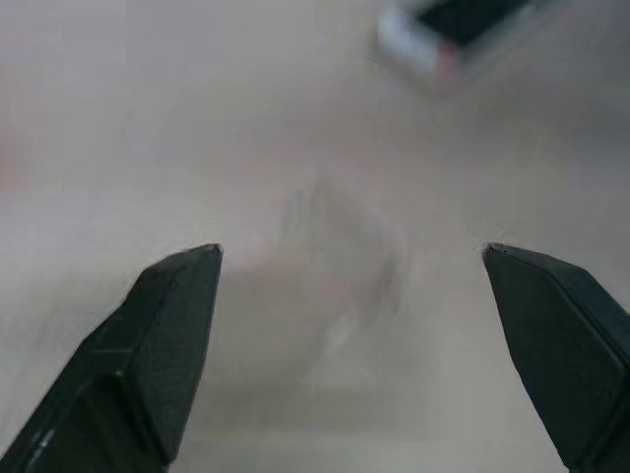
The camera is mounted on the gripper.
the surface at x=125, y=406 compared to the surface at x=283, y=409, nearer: The surface at x=125, y=406.
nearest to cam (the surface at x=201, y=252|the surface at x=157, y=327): The surface at x=157, y=327.
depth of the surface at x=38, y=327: 0.14 m.
